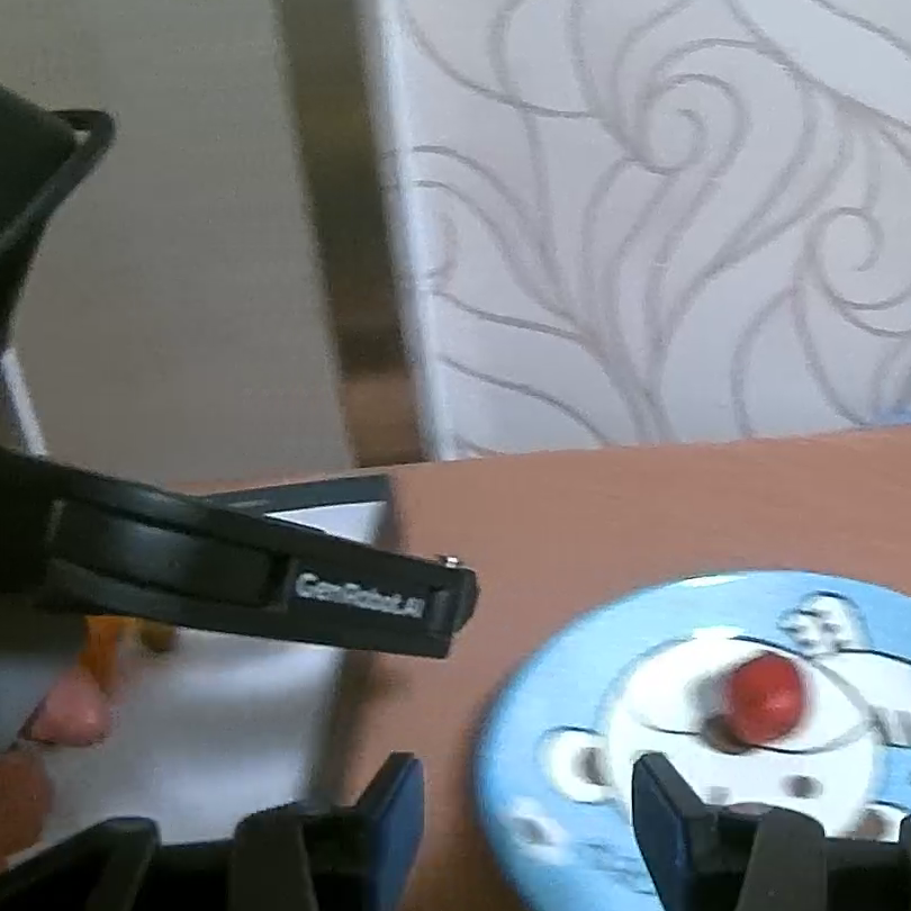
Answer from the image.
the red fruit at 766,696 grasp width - 1.1 in.
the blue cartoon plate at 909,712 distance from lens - 11.8 in.
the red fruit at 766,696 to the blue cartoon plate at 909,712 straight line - 2.6 in.
